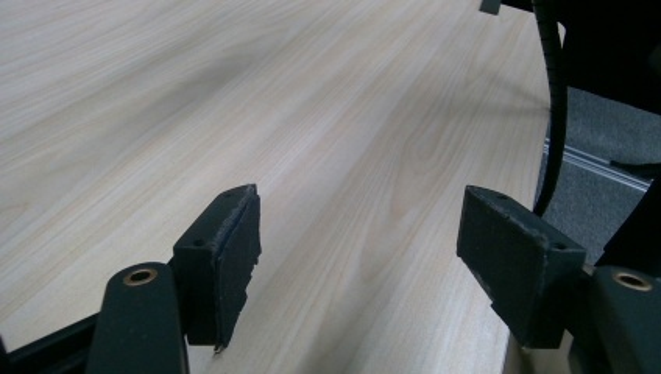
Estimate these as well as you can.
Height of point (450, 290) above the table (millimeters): 0
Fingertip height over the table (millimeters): 63
